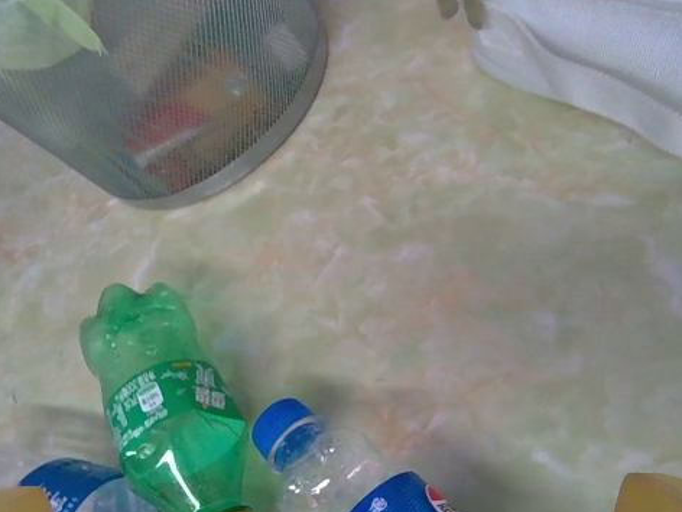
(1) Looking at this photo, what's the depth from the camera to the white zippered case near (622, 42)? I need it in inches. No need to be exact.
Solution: about 10 inches
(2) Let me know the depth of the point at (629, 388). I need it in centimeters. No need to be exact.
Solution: about 24 centimeters
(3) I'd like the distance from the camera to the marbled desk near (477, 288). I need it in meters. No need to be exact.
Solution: about 0.29 meters
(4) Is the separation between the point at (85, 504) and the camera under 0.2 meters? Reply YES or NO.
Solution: NO
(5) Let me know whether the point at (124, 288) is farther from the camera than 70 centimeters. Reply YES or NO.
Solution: NO
